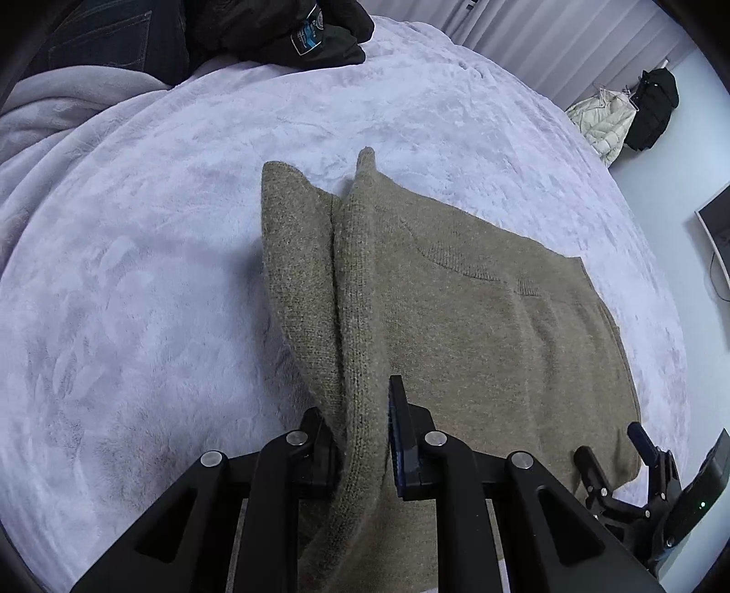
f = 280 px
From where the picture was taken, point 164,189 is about 16.0 centimeters away.
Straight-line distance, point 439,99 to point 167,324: 46.7 centimeters.
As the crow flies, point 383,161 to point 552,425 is 28.1 centimeters.
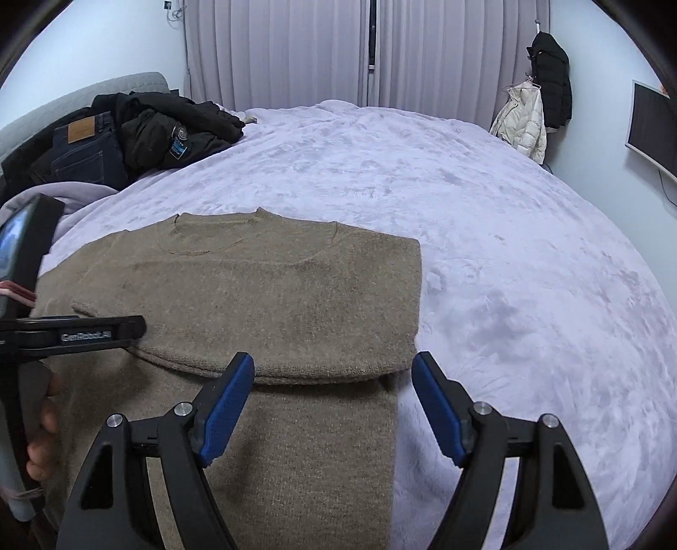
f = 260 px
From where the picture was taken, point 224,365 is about 15.4 centimeters away.
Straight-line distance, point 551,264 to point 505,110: 184.3 centimeters.
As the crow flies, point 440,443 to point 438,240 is 24.2 centimeters.
